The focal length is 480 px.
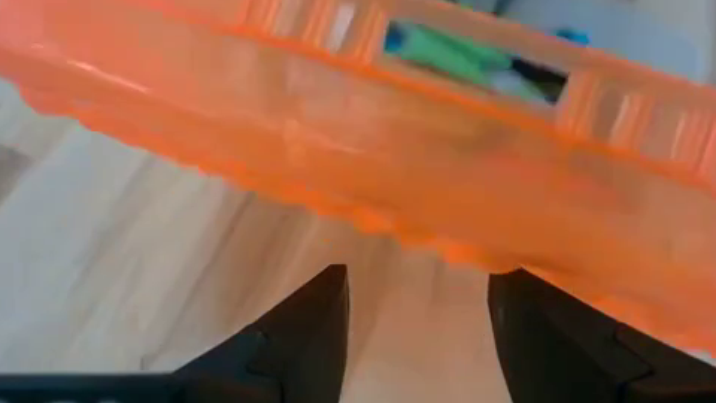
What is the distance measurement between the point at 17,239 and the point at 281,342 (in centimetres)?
19.6

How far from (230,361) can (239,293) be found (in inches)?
5.90

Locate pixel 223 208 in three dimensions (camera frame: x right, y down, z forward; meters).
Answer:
(-0.062, 0.003, 0.226)

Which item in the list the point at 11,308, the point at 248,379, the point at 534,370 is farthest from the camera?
the point at 11,308

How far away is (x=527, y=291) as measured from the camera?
0.09 metres

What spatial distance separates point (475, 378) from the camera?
0.20m

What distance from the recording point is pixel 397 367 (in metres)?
0.20

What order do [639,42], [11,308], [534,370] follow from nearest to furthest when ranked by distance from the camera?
1. [534,370]
2. [11,308]
3. [639,42]

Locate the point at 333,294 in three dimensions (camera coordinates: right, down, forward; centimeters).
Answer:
(-0.4, 1.7, 8.6)

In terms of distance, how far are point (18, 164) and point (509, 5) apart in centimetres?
28.9

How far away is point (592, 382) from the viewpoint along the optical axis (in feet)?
0.21

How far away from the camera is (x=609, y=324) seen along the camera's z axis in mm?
72

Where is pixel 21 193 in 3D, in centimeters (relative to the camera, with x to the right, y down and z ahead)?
(-15.1, -0.4, 22.2)

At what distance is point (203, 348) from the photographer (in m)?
0.20

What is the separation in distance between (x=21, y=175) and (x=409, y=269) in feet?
0.60

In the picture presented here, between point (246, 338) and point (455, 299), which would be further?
point (455, 299)

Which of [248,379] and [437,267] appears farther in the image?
[437,267]

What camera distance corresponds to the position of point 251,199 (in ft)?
0.75

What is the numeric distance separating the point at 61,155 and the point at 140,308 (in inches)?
3.46

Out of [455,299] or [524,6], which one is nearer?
[455,299]

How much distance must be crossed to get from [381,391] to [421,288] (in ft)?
0.15

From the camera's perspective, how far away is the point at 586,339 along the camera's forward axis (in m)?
0.07

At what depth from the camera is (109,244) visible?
8.38 inches
